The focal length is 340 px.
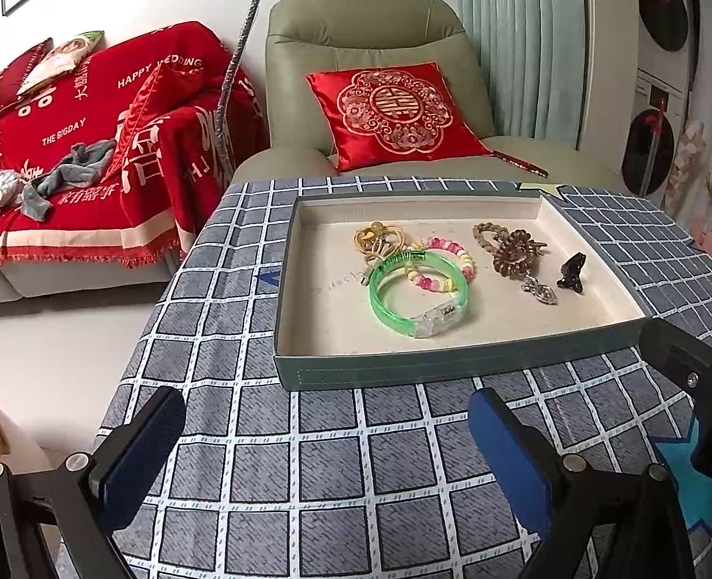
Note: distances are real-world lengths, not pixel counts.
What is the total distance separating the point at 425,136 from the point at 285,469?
0.829 m

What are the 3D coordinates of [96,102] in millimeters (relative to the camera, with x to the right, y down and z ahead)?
(-1094, -819, 997)

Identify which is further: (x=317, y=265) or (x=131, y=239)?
(x=131, y=239)

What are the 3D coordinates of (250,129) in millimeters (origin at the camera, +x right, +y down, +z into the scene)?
(-403, -630, 1194)

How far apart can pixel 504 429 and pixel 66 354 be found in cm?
132.7

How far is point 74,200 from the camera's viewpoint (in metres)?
0.748

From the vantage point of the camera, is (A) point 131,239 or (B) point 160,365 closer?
(B) point 160,365

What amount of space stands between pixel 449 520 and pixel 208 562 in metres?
0.125

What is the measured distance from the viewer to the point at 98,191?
766 millimetres

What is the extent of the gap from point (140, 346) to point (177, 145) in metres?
0.634

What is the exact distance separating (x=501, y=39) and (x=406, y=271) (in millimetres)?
1253

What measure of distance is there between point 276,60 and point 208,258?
3.046 ft

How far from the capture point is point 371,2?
85.8cm

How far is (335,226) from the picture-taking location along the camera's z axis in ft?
1.160

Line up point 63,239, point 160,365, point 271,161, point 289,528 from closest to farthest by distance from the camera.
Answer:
point 289,528
point 160,365
point 271,161
point 63,239

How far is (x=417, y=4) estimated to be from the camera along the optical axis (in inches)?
35.02

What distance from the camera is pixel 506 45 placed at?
3.084 feet

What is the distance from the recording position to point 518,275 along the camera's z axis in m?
0.286

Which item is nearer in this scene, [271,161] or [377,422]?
[377,422]

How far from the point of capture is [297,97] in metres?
0.919

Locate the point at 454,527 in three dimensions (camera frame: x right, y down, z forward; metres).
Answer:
(0.053, 0.119, 0.138)

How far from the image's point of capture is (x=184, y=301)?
0.267 m

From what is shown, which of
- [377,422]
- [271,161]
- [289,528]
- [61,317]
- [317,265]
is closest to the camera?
[289,528]
